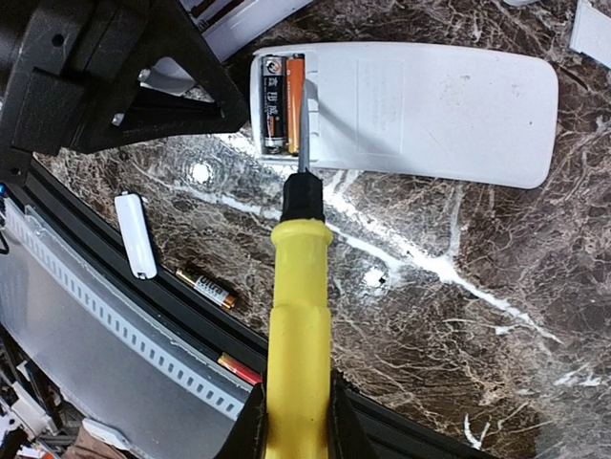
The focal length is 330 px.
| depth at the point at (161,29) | 0.080 m |
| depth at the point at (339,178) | 0.154 m |
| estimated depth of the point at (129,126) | 0.114 m |
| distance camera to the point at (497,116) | 0.104 m |
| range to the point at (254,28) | 0.126 m |
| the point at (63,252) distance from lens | 0.257 m |
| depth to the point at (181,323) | 0.240 m |
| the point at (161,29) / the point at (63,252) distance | 0.266 m |
